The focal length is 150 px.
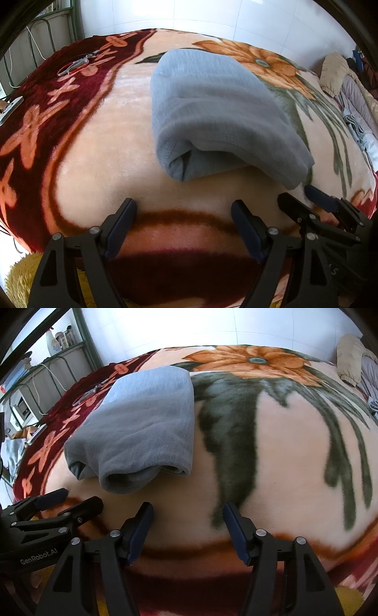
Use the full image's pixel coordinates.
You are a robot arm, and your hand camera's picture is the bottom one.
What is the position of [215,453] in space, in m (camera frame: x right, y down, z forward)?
(0.025, -0.013, 0.137)

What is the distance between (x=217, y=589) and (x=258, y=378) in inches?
12.67

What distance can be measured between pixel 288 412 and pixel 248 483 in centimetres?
11.8

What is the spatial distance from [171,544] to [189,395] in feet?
0.51

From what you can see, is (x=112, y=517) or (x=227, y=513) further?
(x=112, y=517)

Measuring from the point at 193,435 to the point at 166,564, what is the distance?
112mm

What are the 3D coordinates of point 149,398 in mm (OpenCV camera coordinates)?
(-50, -84, 160)

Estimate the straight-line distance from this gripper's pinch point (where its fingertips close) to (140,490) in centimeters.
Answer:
5.0

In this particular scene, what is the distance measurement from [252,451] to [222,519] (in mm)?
70

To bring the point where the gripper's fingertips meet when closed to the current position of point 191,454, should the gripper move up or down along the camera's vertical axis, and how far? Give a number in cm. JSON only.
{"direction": "up", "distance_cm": 4.6}

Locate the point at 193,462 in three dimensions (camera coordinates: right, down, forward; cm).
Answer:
(0.4, -0.5, 13.7)

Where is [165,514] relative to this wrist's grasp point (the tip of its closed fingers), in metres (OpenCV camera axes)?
(-0.022, 0.004, -0.013)

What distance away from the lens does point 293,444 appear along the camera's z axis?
0.405 feet

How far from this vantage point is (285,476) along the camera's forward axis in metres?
0.11

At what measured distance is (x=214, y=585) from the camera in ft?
0.28

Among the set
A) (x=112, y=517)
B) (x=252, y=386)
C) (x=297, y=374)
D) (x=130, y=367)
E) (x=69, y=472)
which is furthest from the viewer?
(x=130, y=367)

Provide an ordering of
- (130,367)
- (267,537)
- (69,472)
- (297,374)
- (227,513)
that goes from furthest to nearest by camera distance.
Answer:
(130,367) > (297,374) > (69,472) > (227,513) > (267,537)

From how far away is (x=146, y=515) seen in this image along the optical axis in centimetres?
9.8

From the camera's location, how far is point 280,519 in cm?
9.4

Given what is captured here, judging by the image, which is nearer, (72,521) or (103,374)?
(72,521)

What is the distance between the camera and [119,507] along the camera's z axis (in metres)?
0.12

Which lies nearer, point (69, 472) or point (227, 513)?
point (227, 513)

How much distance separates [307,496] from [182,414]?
0.14 meters

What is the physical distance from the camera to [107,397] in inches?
8.16

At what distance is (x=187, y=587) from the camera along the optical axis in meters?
0.09

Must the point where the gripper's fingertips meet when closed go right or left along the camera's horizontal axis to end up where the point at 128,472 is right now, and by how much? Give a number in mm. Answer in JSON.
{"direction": "left", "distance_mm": 41}

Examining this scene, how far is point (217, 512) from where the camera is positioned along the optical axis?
0.362 feet
